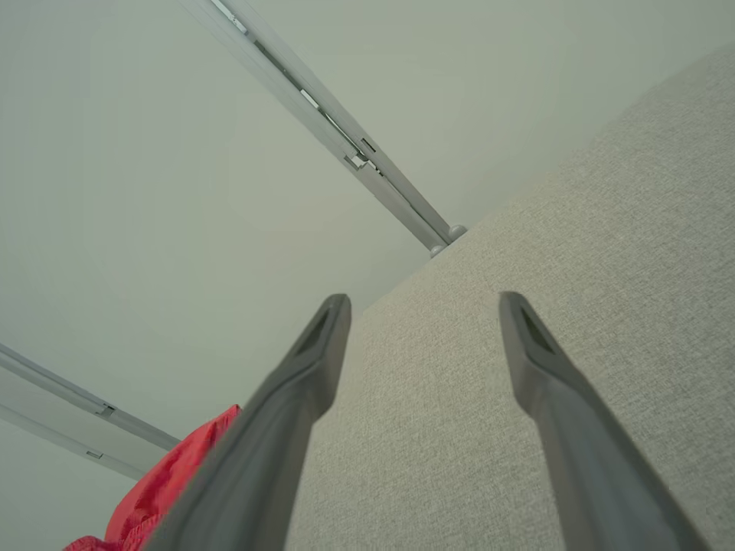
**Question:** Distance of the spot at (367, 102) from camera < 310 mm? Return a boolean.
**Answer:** False

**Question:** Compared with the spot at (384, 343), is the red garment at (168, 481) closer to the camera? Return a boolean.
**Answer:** False

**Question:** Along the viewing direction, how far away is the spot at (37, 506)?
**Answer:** Estimated at 849 mm.

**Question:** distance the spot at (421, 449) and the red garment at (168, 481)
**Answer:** About 413 mm.

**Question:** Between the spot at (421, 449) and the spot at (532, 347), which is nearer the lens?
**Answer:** Looks like the spot at (532, 347).

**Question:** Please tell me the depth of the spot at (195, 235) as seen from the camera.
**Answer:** I'd estimate 801 mm.

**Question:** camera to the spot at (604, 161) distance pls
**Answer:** The spot at (604, 161) sits about 324 mm away.

